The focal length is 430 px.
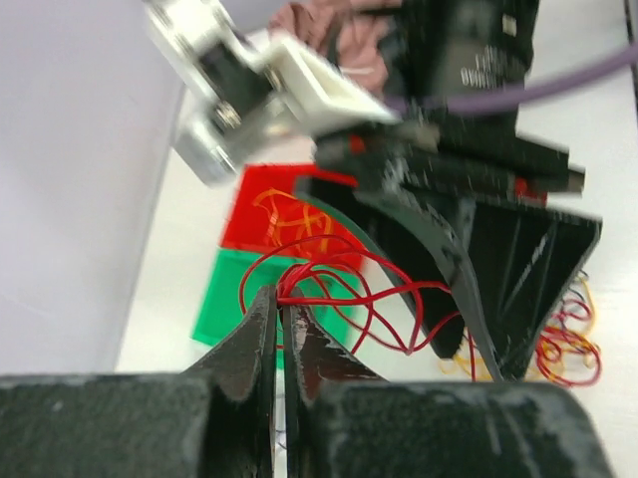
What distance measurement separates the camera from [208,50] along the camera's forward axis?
128 millimetres

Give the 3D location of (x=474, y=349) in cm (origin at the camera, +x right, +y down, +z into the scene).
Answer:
(15.4, 11.0, 44.1)

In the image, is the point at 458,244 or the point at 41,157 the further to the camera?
the point at 41,157

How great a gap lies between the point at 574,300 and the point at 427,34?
34.1cm

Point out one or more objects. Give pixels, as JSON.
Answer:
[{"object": "thin red cable", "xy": [357, 291]}]

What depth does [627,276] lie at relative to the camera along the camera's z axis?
40.5cm

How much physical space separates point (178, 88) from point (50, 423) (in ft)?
3.120

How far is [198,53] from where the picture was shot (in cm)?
12.7

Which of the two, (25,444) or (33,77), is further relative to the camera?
(33,77)

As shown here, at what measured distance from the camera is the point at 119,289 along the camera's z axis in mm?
730

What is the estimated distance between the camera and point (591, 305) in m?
0.410

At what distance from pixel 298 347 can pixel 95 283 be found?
706 millimetres

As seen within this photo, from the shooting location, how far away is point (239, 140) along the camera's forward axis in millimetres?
141

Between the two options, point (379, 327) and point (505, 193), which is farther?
point (379, 327)

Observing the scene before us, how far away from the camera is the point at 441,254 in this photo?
16.8cm

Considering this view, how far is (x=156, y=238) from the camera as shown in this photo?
0.747 metres

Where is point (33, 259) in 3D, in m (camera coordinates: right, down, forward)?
(-0.425, 0.030, 0.606)

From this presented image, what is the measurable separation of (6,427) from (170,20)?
0.404ft
